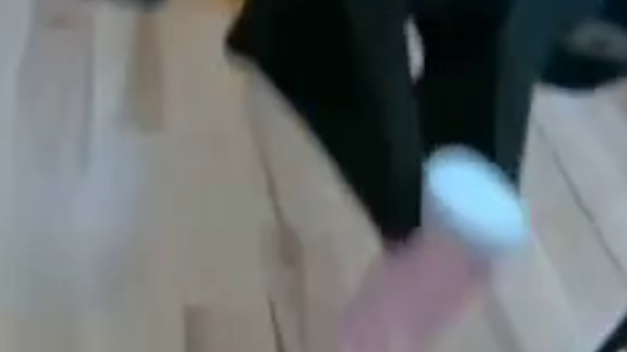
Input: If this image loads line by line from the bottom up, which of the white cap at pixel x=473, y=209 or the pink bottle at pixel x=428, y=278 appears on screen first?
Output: the pink bottle
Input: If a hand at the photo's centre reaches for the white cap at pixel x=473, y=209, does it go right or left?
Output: right
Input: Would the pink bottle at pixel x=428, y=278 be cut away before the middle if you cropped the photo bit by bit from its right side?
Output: yes
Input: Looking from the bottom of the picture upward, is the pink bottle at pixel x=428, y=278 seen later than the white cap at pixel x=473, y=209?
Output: no
